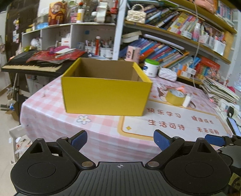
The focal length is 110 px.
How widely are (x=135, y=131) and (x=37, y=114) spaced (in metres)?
0.328

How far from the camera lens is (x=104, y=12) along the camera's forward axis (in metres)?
0.533

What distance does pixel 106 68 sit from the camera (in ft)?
1.513

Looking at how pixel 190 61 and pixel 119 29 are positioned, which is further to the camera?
pixel 190 61

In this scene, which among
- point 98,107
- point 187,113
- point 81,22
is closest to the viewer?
point 98,107

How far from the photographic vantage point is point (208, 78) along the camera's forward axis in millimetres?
630

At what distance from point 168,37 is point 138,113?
0.711m

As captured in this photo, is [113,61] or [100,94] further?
[113,61]

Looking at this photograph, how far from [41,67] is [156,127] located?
29.14 inches

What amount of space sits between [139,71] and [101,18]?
0.497 meters

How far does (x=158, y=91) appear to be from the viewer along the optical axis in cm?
53.3

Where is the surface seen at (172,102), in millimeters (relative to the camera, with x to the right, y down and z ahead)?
(222, -7, 449)

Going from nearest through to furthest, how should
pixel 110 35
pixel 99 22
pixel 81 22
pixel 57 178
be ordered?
1. pixel 57 178
2. pixel 99 22
3. pixel 81 22
4. pixel 110 35

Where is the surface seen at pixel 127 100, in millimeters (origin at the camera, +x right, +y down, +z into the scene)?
(16, -11, 317)

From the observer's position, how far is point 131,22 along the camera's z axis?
23.48 inches

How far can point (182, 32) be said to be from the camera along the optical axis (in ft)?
1.869

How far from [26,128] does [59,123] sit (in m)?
0.253

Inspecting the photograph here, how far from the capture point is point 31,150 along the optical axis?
0.204 feet

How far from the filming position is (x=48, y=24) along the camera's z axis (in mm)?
644

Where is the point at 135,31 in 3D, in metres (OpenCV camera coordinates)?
(0.109, -0.561, 0.730)

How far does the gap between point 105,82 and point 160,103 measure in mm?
269

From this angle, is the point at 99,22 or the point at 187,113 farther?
the point at 99,22

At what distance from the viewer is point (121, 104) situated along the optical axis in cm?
32.3
